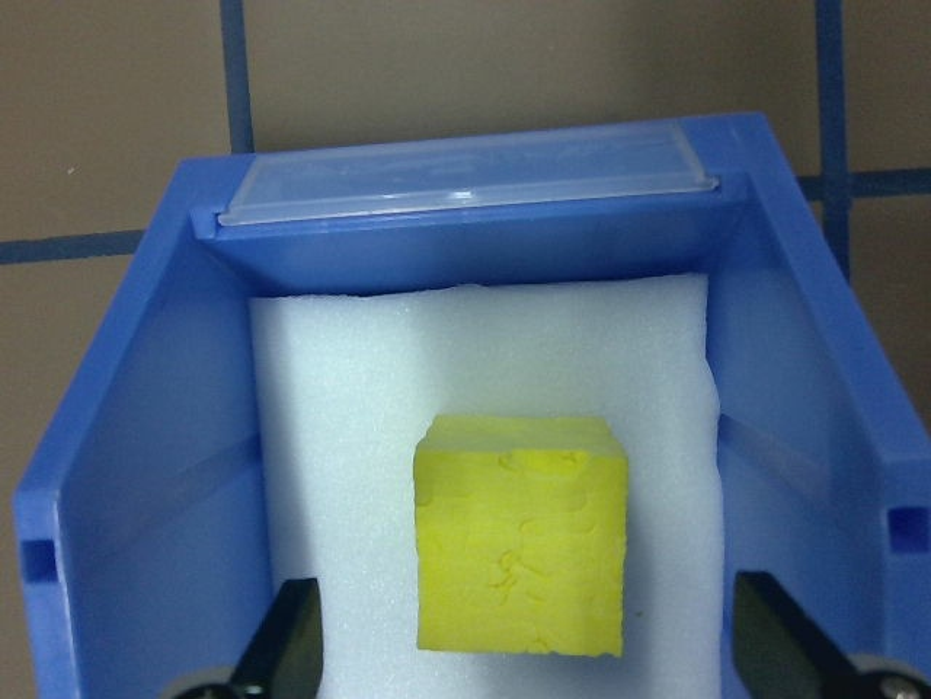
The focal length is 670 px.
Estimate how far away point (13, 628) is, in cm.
31.1
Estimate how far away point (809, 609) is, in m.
0.176
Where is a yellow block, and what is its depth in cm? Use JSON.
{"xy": [521, 495], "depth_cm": 19.0}
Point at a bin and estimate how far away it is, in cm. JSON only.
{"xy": [140, 503], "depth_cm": 18.3}
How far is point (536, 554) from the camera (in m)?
0.191
